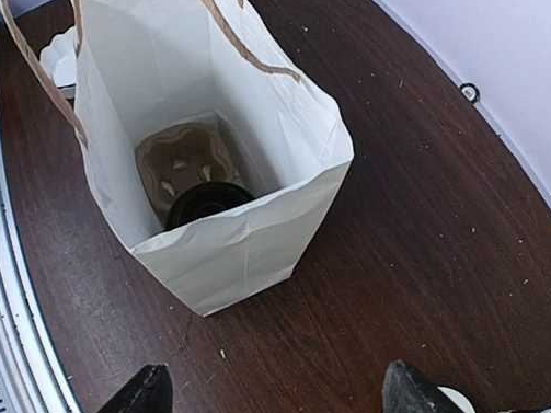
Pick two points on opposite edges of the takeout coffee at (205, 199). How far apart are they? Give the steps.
Real span ≈ 6.9 cm
Endpoints: (168, 213), (241, 187)
Apparent span = √((241 − 168)² + (213 − 187)²) = 77 px
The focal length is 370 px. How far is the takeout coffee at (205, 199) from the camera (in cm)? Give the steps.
Depth = focal length × real span / apparent span = 370 × 6.9 / 77 = 33.2 cm
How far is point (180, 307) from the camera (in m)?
0.39
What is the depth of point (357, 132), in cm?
50.5
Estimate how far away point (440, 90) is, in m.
0.55
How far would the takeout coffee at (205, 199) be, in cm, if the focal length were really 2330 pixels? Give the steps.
Depth = focal length × real span / apparent span = 2330 × 6.9 / 77 = 208.8 cm
